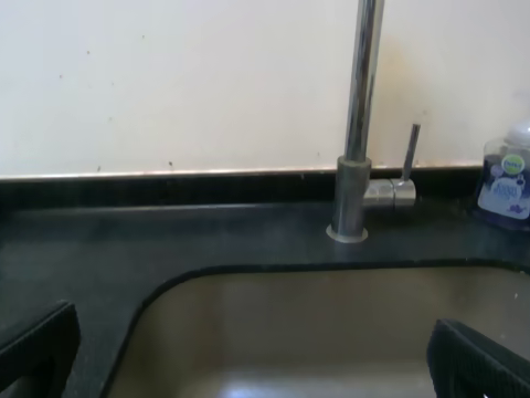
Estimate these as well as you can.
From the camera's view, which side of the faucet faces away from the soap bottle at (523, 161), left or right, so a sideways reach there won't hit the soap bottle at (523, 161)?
Left
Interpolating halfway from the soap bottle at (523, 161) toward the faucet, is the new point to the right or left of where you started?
Left
